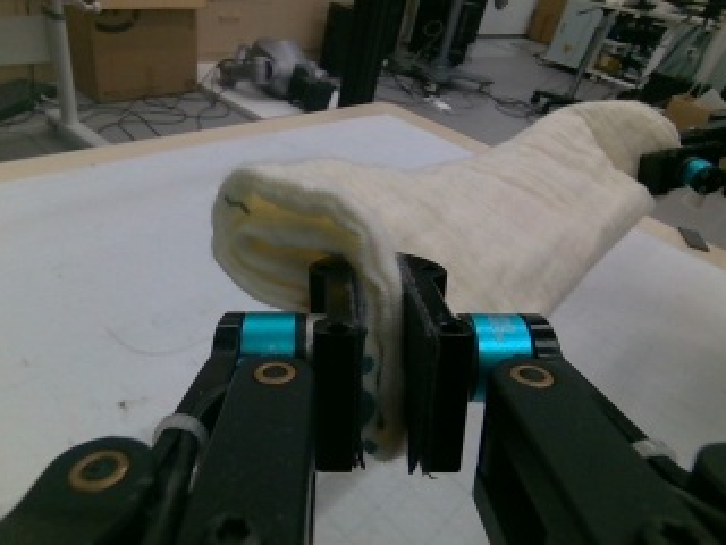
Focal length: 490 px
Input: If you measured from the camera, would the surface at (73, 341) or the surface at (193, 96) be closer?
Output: surface at (73, 341)
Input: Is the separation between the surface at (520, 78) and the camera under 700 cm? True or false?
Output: True
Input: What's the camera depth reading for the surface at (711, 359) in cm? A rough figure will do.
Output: 36
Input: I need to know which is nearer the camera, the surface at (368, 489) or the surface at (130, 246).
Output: surface at (368, 489)
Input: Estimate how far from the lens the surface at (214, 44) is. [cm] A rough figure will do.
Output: 273
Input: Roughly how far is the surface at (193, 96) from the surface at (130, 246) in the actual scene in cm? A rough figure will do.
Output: 237
